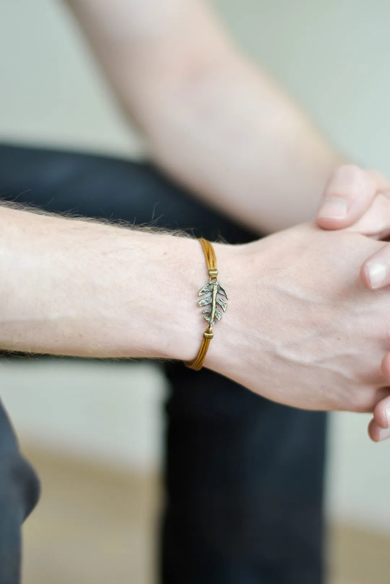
Of the leaf charm at (213, 301) and the bracelet at (208, 301), name the bigger one.
A: the bracelet
B: the leaf charm
Answer: A: the bracelet
Confirm or deny: the leaf charm at (213, 301) is wider than 3 centimeters.
A: No
B: Yes
Answer: A: No
How far is the bracelet at (208, 301) from where the picture was taken?
A: 41 centimeters
B: 216 centimeters
C: 124 centimeters
D: 71 centimeters
Answer: A: 41 centimeters
